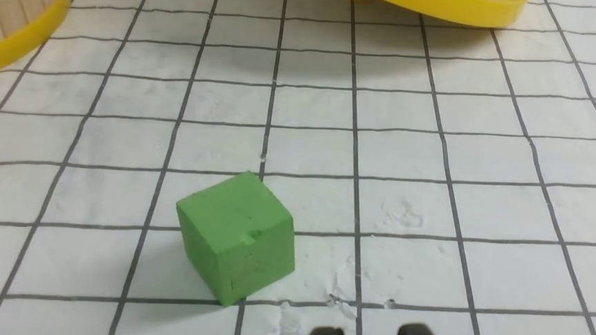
The surface at (43,144) is more remote from the camera than the surface at (174,305) by eight centimetres.
The green cube near (236,236) sits twenty-four centimetres from the camera.
The depth of the surface at (157,45) minus the depth of the surface at (94,286) comes out to fifteen centimetres.
The surface at (592,116) sits thirty-six centimetres from the camera.
The depth at the surface at (444,230) is twenty-nine centimetres.
The surface at (164,135) appears at a camera distance of thirty-four centimetres.
Between the surface at (94,286) and the green cube near (236,236), the distance is seven centimetres.
